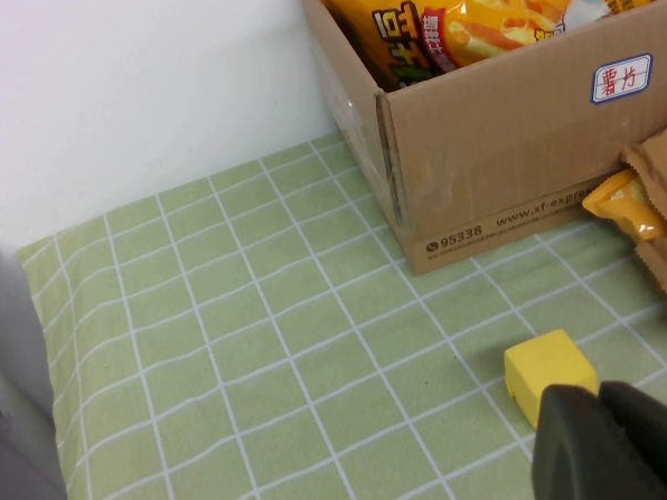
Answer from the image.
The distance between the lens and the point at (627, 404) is 10 centimetres.
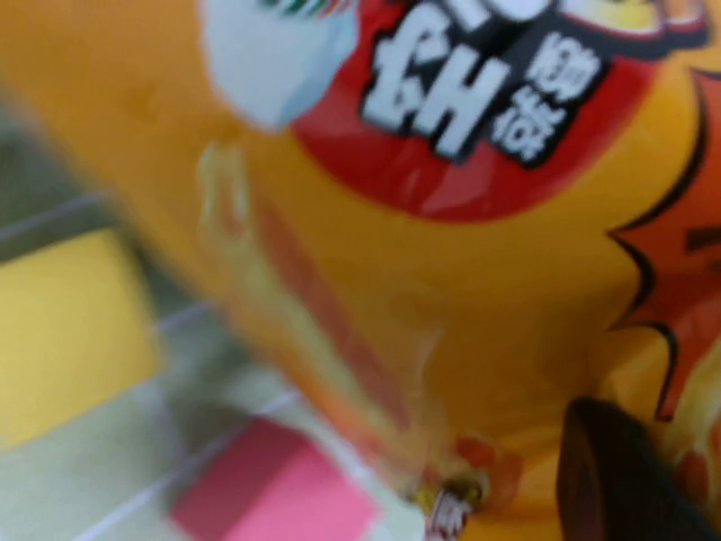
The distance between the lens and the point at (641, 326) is 10 centimetres.
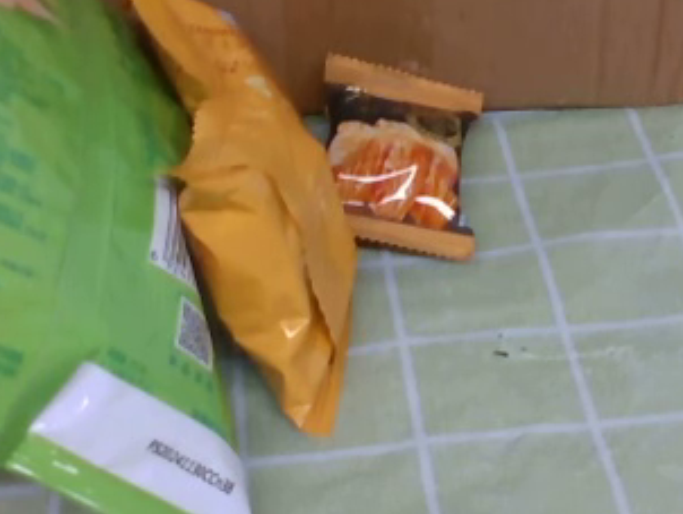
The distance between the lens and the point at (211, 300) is 39 centimetres.
